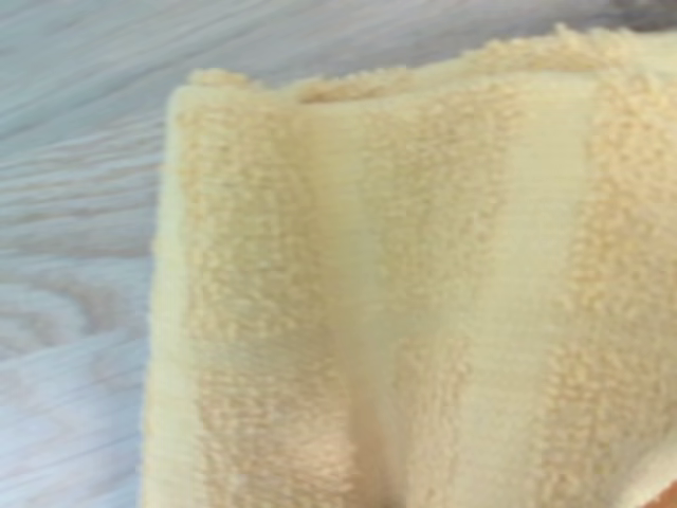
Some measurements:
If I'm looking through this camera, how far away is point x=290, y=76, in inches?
about 6.6 inches
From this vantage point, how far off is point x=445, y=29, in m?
about 0.166 metres
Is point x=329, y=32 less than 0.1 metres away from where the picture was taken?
no
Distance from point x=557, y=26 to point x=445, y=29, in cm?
about 2.8 centimetres
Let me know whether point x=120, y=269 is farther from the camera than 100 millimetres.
yes
